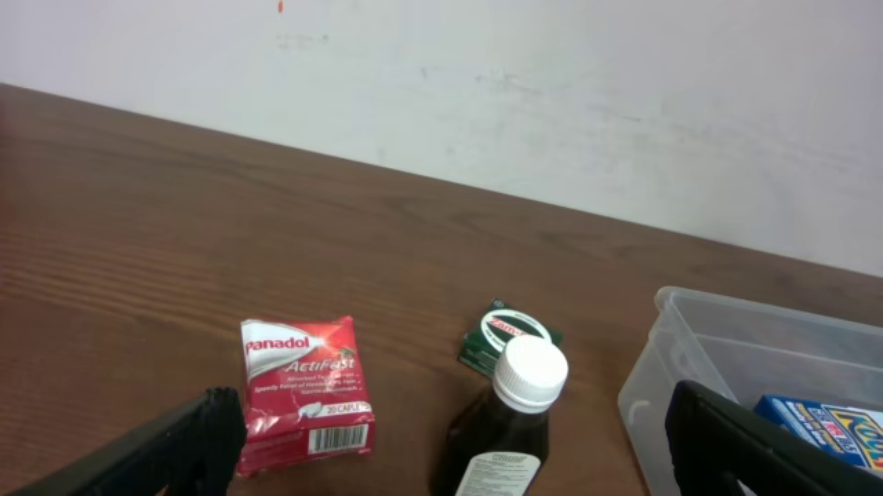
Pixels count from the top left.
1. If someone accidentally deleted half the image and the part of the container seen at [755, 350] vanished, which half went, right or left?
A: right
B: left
A
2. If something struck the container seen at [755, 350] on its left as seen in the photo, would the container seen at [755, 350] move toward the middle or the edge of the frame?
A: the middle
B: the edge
B
